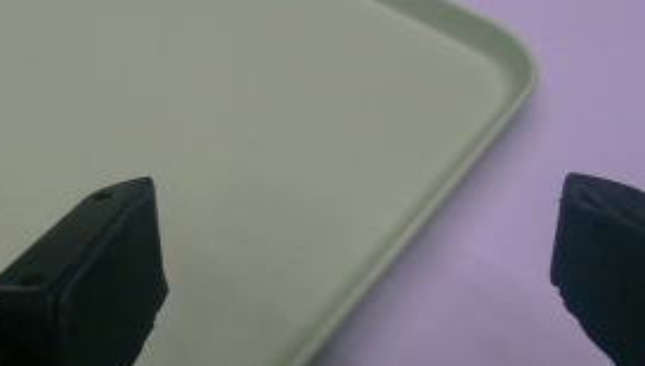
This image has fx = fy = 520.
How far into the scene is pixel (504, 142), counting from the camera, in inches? 7.6 inches
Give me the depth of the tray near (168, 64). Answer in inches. 7.7 inches
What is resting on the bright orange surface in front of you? The surface is light purple, not orange; a pale green tray rests on it.
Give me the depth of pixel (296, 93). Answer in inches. 7.6 inches
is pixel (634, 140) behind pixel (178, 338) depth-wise yes
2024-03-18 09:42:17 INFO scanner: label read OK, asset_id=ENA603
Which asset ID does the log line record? The log line records the asset ID ENA603.
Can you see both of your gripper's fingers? Yes, both are visible.
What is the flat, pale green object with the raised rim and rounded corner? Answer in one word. Tray
